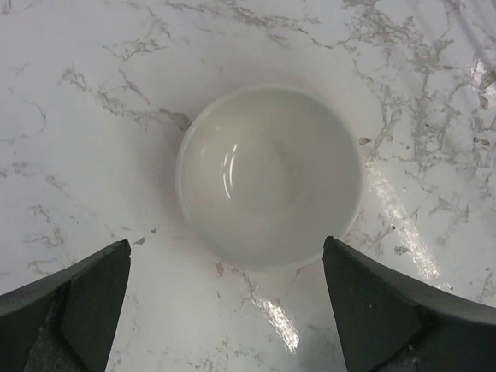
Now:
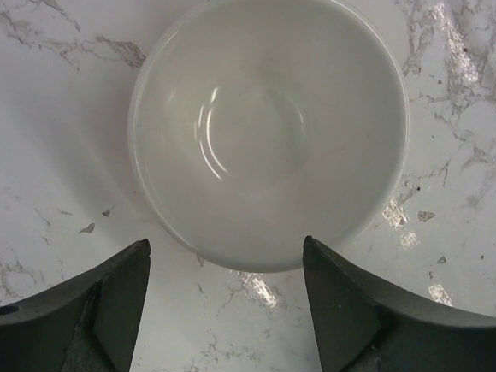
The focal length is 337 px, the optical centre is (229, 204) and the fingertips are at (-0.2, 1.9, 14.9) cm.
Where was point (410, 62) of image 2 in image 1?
[384, 132]
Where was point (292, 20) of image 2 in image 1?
[289, 105]
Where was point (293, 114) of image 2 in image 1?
[290, 164]
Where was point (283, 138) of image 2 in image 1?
[284, 180]
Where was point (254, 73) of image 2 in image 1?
[263, 136]
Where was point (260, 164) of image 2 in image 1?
[267, 197]
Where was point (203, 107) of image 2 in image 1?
[228, 155]
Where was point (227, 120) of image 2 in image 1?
[244, 164]
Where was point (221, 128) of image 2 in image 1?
[239, 170]
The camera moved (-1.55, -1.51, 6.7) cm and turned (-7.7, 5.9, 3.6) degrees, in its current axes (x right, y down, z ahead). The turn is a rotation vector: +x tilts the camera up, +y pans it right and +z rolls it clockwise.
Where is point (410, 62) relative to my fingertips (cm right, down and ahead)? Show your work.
Same point in image 1: (384, 132)
Lens distortion: small
With the camera's turn undone = (384, 132) rotated by (7.7, -5.9, -3.6) degrees = (343, 78)
Parallax in x = 343 - 410 = -67 px
Pixels from centre = 343 - 229 = 114 px
Depth = (focal length * move right - pixels from centre * move ahead) / parallax = (337 * (-1.55) - 114 * 6.7) / (-67) = (-522.35 - 763.8) / (-67) = -1286.15 / (-67) = 19.2 cm
Right of the camera: about 10.4 cm
Down from the camera: about -8.3 cm
From the fingertips = (right, down, depth) - fingertips = (10.4, -8.3, 19.2) - (-0.2, 1.9, 14.9) = (10.6, -10.2, 4.3) cm
Between the fingers? no
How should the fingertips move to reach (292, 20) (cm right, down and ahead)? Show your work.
Same point in image 1: (289, 105)
Lens distortion: small
With the camera's turn undone = (289, 105) rotated by (7.7, -5.9, -3.6) degrees = (248, 52)
Parallax in x = 248 - 292 = -44 px
Pixels from centre = 248 - 229 = 19 px
Depth = (focal length * move right - pixels from centre * move ahead) / parallax = (337 * (-1.55) - 19 * 6.7) / (-44) = (-522.35 - 127.3) / (-44) = -649.65 / (-44) = 14.8 cm
Right of the camera = (x - centre x) * depth / focal length = (292 - 229) * 14.8 / 337 = 2.8 cm
Down from the camera = (y - centre y) * depth / focal length = (20 - 204) * 14.8 / 337 = -8.1 cm
From the fingertips = (right, down, depth) - fingertips = (2.8, -8.1, 14.8) - (-0.2, 1.9, 14.9) = (3.0, -10.0, -0.1) cm
Between the fingers? no
